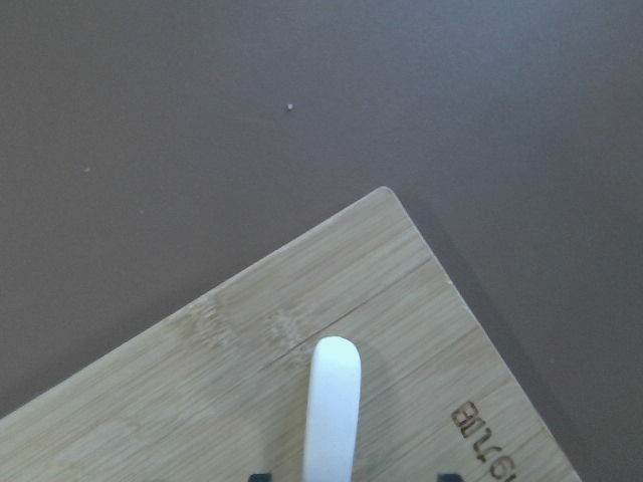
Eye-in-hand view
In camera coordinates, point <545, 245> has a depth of 0.201 m.
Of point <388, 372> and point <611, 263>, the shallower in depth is point <388, 372>.
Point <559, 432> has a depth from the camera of 0.189 m.
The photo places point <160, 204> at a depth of 0.185 m.
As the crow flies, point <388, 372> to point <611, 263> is 0.114 m.
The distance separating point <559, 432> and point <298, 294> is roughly 0.121 m.
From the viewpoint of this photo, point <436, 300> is 0.174 m away.
